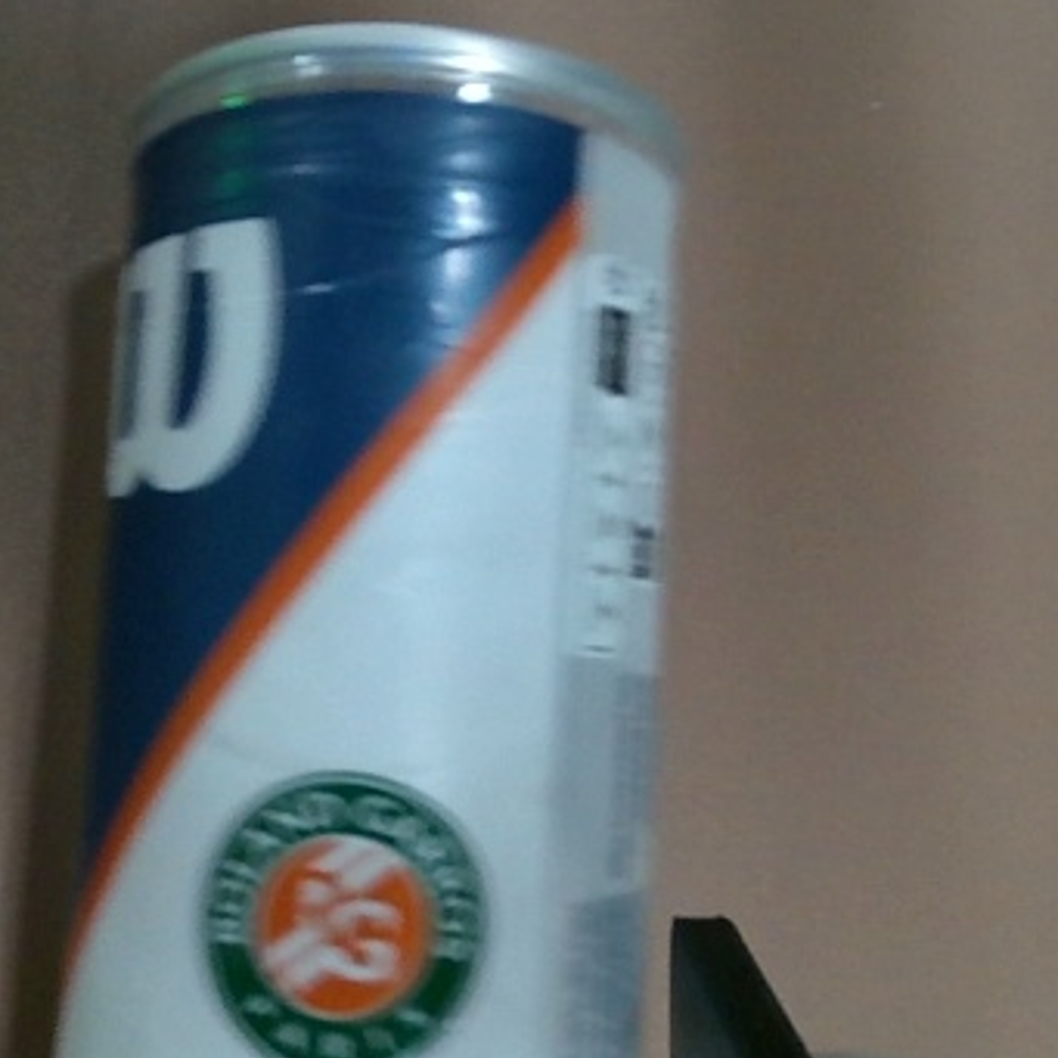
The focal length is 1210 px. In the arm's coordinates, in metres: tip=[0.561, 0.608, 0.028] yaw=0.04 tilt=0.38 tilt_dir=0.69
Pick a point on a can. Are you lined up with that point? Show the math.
Can: pixel (349, 1034)
Where the gripper would land: (322, 963)
Offset right in the image ~ -0.002 m
Offset up in the image ~ -0.005 m
Image right, in the arm's axes = (cos(yaw), sin(yaw)) = (cos(0.04), sin(0.04)) = (0.999, 0.040)
Image up, in the arm's axes = (-sin(yaw), cos(yaw)) = (-0.040, 0.999)
Move = offset right * image right + offset up * image up = -0.002 * (0.999, 0.040) + (-0.005) * (-0.040, 0.999) = (-0.002, -0.005) m
New position = tip + move = (0.561, 0.608) + (-0.002, -0.005) = (0.559, 0.603) m
Distance to move = sqrt((-0.002)**2 + (-0.005)**2) = 0.005 m
Lined up (within 0.02 m)? 0.005 < 0.02, so yes
